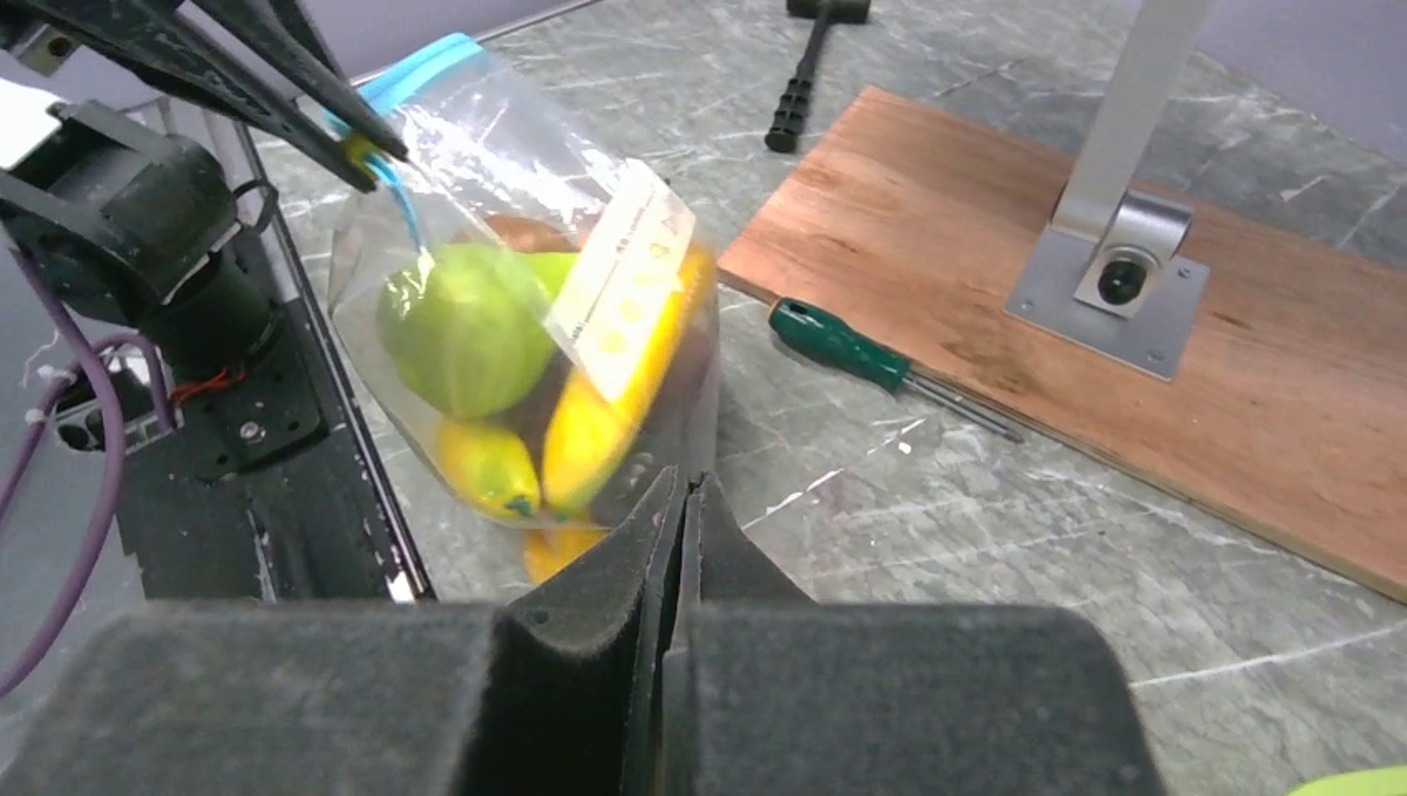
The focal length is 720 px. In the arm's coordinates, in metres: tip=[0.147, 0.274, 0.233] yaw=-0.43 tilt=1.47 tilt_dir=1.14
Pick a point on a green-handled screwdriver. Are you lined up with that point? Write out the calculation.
Green-handled screwdriver: at (818, 335)
Going straight down, the gripper lands at: (726, 704)
Error right in the image ≈ 0.056 m
Error up in the image ≈ 0.197 m
Image right, in the arm's axes = (cos(yaw), sin(yaw)) = (cos(-0.43), sin(-0.43)) = (0.909, -0.417)
Image up, in the arm's axes = (-sin(yaw), cos(yaw)) = (0.417, 0.909)
Move = error right × image right + error up × image up = 0.056 × (0.909, -0.417) + 0.197 × (0.417, 0.909) = (0.133, 0.156) m
Goal = tip + move = (0.147, 0.274) + (0.133, 0.156) = (0.280, 0.430) m
Distance to move = √(0.133² + 0.156²) = 0.205 m
Lined up (within 0.02 m)? 0.205 ≥ 0.02, so no
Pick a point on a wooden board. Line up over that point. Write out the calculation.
Wooden board: at (891, 232)
Going straight down, the gripper lands at: (726, 704)
Error right in the image ≈ 0.112 m
Error up in the image ≈ 0.287 m
Image right, in the arm's axes = (cos(yaw), sin(yaw)) = (cos(-0.43), sin(-0.43)) = (0.909, -0.417)
Image up, in the arm's axes = (-sin(yaw), cos(yaw)) = (0.417, 0.909)
Move = error right × image right + error up × image up = 0.112 × (0.909, -0.417) + 0.287 × (0.417, 0.909) = (0.221, 0.214) m
Goal = tip + move = (0.147, 0.274) + (0.221, 0.214) = (0.368, 0.488) m
Distance to move = √(0.221² + 0.214²) = 0.308 m
Lined up before moving (within 0.02 m)? 0.308 ≥ 0.02, so no
